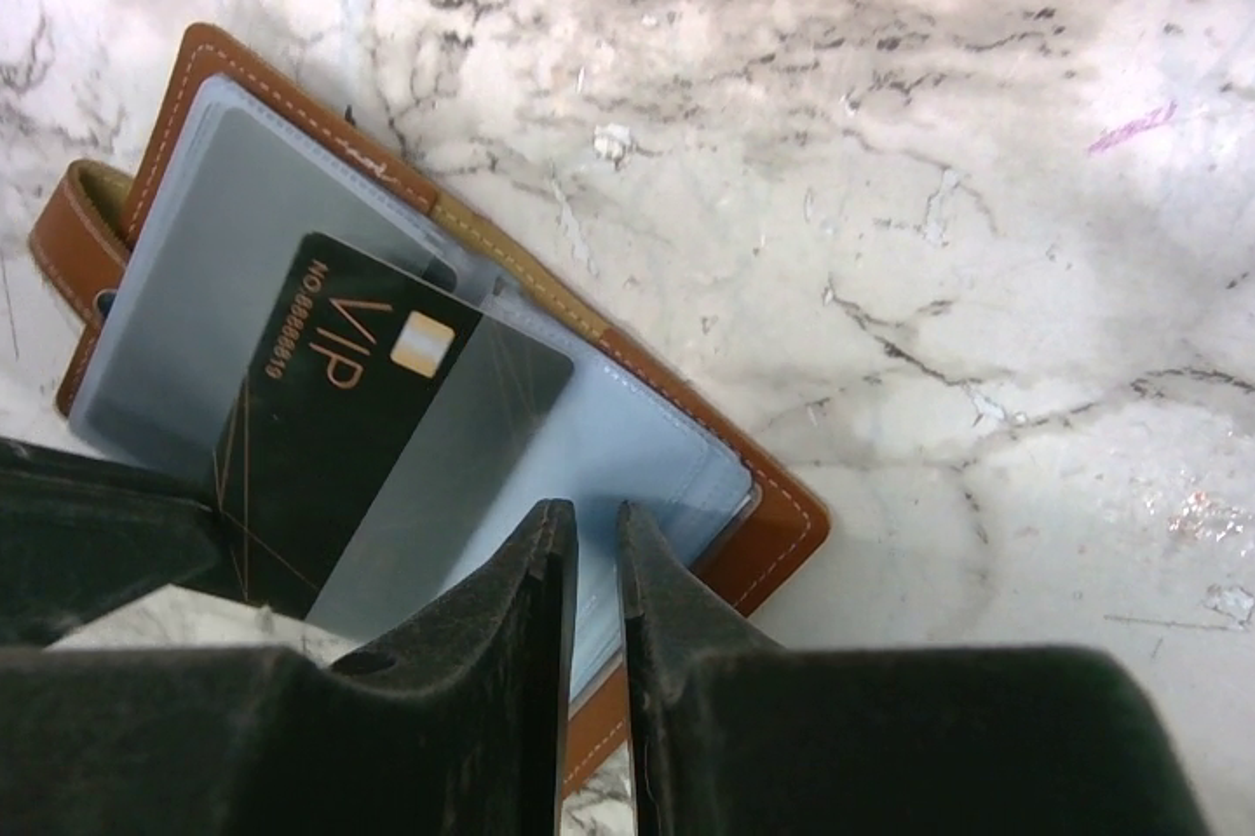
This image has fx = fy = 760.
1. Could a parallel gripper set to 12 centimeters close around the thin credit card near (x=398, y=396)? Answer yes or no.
yes
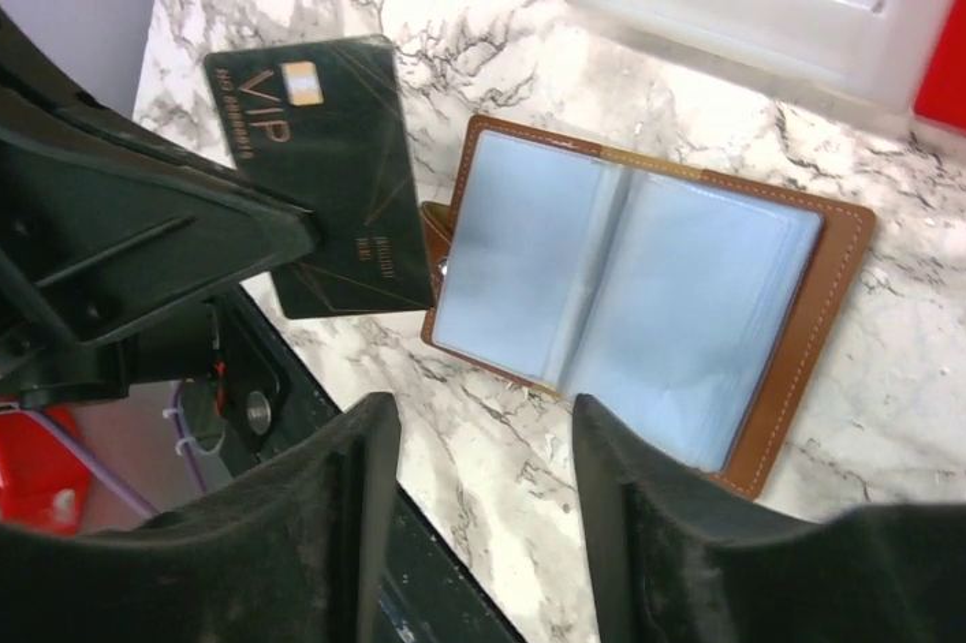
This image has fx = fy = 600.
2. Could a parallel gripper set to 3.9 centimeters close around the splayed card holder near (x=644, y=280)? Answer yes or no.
no
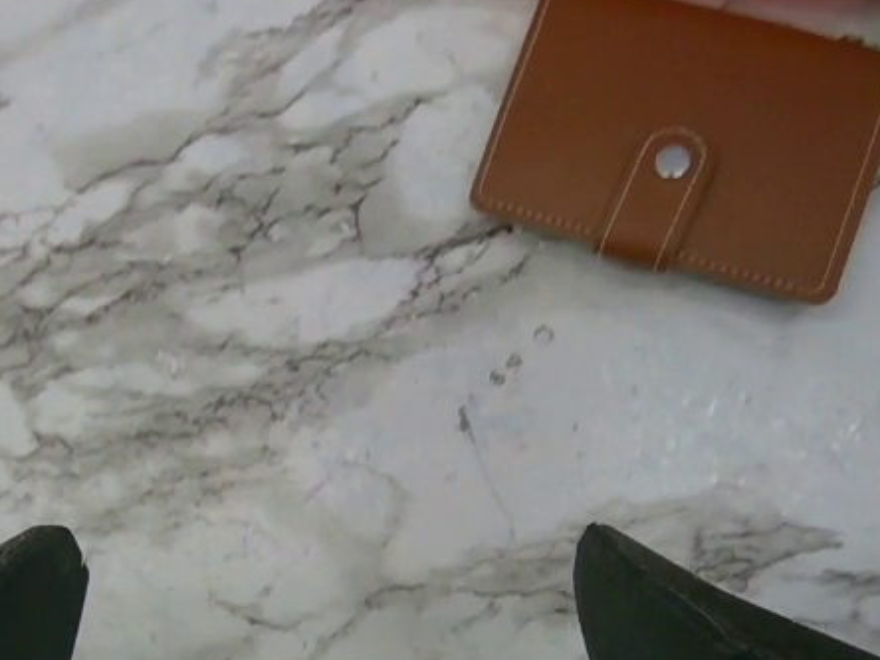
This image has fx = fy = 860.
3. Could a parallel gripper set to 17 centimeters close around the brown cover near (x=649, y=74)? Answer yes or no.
yes
